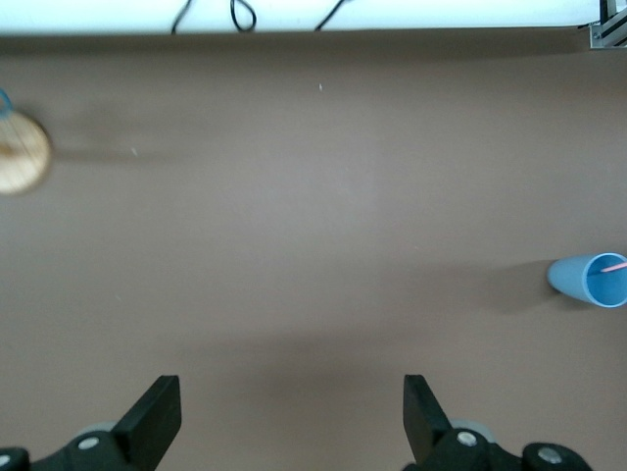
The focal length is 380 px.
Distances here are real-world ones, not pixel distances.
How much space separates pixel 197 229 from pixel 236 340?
198 millimetres

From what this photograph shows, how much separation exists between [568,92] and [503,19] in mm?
165

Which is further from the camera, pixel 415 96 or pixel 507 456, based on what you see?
pixel 415 96

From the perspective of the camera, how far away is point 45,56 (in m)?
0.621

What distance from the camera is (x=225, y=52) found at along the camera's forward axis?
624 millimetres

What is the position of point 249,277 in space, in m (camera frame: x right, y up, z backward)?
(-0.112, -0.062, -0.634)

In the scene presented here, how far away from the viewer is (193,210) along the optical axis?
63.0 cm

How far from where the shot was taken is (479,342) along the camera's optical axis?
2.098 ft

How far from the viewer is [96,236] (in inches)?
24.78

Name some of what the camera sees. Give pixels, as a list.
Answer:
- pink chopstick (621, 265)

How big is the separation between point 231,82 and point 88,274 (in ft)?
1.306

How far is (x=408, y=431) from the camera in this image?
14.4 centimetres

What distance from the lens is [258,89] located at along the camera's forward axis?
2.055 ft

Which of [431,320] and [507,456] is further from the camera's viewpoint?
[431,320]

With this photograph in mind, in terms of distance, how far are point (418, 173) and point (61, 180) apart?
59.6 cm

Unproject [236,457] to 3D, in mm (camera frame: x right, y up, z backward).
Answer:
(-136, -369, -639)

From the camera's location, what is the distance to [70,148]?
62.6 cm
